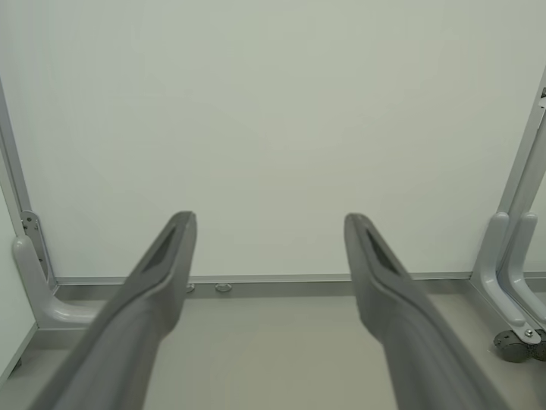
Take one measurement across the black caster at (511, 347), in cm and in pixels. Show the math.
True size ≈ 6.5 cm
Edge pixels: (497, 335), (525, 360)
Size in pixels = √((525 − 497)² + (360 − 335)²) = 38 px
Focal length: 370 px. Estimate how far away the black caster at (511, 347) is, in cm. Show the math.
Distance from the camera = focal length × true size ÷ size in pixels = 370 × 6.5 ÷ 38 = 63.3 cm
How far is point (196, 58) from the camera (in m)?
0.571
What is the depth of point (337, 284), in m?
0.872
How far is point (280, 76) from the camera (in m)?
0.596
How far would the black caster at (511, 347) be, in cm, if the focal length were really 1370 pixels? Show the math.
Distance from the camera = focal length × true size ÷ size in pixels = 1370 × 6.5 ÷ 38 = 234.3 cm
